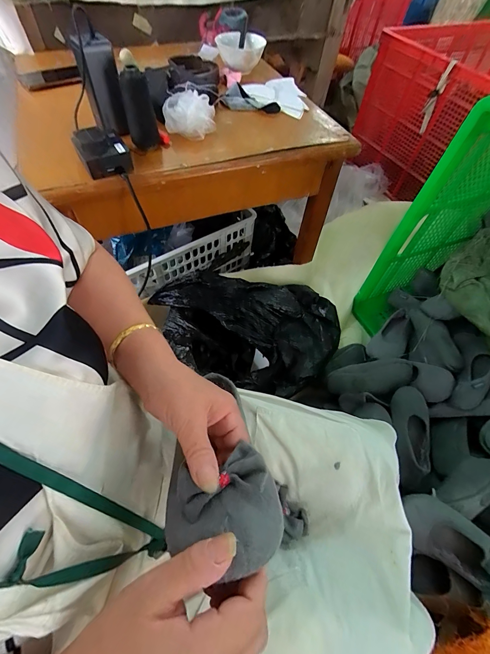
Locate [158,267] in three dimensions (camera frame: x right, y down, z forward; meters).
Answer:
(-0.248, -0.171, 0.844)

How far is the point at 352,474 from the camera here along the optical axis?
39.2 centimetres

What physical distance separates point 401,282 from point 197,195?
2.674 feet

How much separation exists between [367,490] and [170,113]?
0.68 m

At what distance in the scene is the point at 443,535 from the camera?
0.58 m

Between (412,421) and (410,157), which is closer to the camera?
(412,421)

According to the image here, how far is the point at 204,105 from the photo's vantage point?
1.805ft

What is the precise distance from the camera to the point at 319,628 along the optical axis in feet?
1.00

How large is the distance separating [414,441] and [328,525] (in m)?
0.41

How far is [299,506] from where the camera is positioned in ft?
1.31

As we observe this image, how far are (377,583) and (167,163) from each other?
692 mm

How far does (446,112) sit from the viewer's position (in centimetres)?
110.1

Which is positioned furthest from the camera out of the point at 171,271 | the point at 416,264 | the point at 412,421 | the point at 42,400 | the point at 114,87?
the point at 416,264

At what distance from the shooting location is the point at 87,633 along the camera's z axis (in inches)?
7.24

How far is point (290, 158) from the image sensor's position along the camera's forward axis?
56.8 cm

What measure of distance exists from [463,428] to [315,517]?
565mm

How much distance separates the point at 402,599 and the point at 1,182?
0.54 metres

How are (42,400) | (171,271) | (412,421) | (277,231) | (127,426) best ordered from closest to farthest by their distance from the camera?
(42,400) → (127,426) → (412,421) → (171,271) → (277,231)

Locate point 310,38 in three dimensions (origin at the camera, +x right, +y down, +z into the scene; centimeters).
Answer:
(20.9, -92.1, 94.5)

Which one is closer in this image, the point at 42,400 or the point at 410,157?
the point at 42,400

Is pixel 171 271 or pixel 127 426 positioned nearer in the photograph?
pixel 127 426

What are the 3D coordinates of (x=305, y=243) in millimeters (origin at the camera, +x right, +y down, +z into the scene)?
(174, -239, 844)

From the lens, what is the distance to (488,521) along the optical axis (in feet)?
2.28
